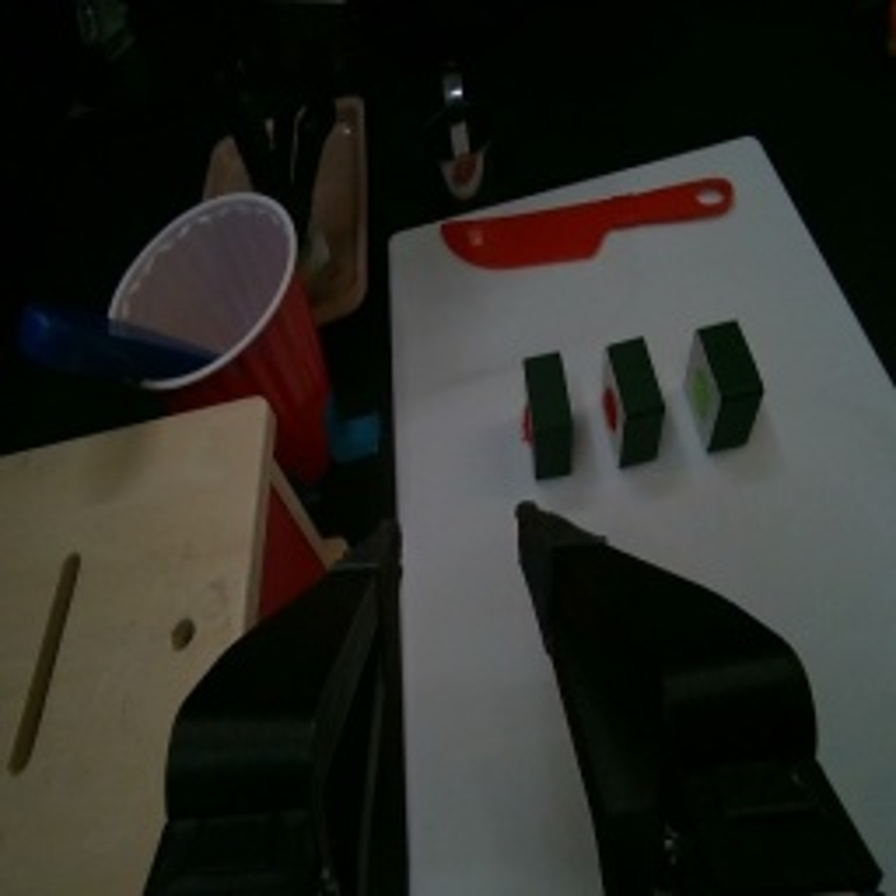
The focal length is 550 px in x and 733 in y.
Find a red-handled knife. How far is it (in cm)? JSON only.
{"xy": [579, 232], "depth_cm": 37.7}
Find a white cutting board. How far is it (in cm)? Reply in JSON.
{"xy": [488, 316], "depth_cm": 36.1}
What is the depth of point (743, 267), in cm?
34.1
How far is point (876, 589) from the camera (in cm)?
25.1
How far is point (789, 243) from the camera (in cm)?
34.2
